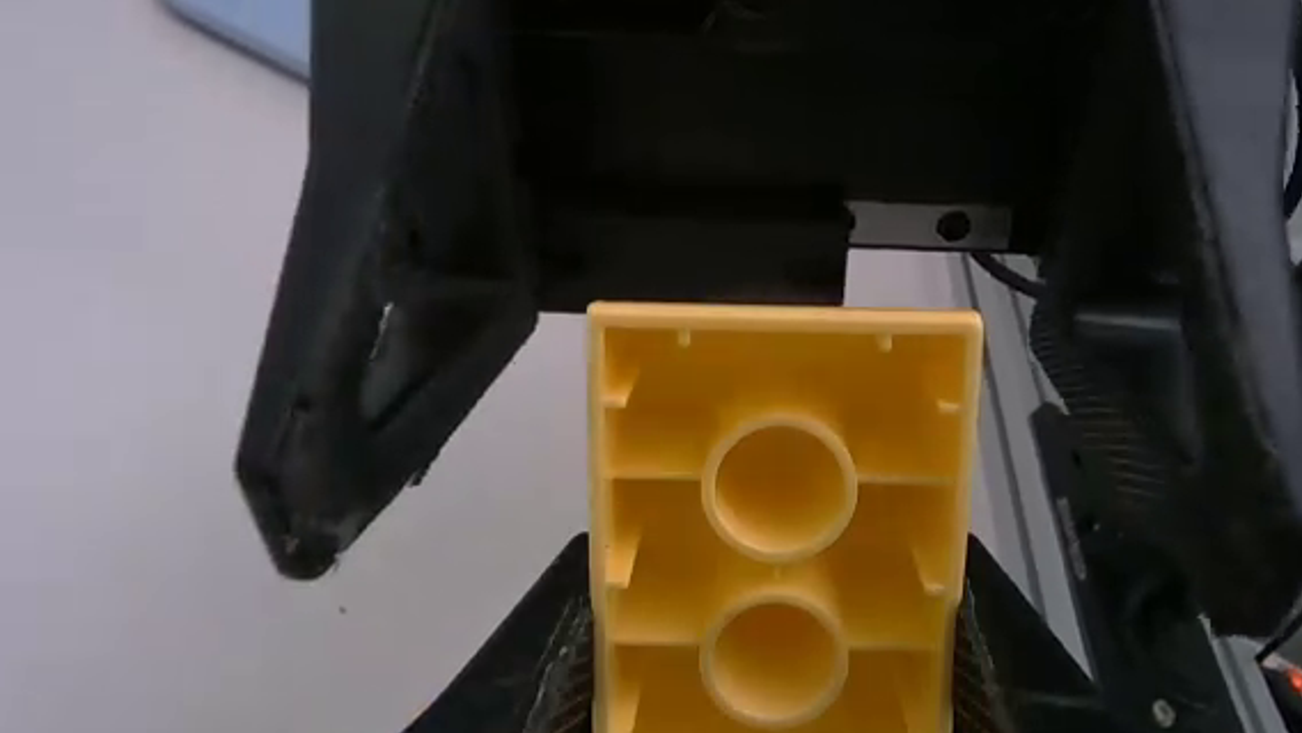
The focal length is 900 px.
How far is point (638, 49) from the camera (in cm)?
13.0
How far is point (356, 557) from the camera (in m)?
0.30
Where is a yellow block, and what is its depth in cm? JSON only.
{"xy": [782, 452], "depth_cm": 7.8}
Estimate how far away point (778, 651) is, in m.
0.08
